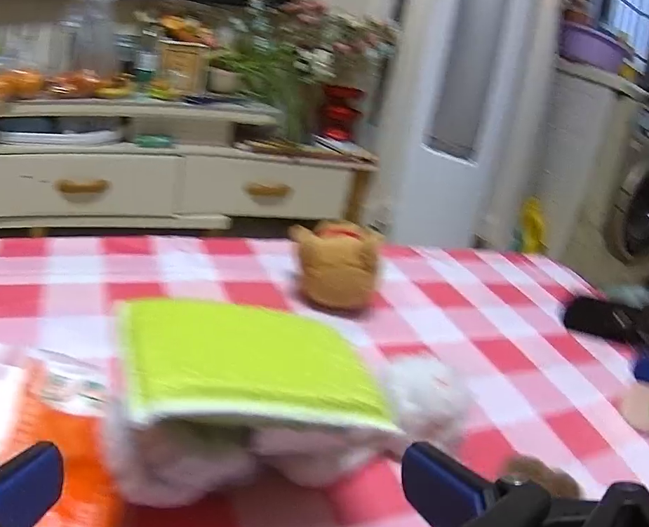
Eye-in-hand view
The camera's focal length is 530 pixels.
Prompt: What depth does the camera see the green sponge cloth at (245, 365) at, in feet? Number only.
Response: 0.7

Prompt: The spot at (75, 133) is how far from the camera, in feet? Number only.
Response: 4.0

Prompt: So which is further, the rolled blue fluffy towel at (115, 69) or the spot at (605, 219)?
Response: Not found

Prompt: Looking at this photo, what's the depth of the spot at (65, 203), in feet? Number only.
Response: 4.0

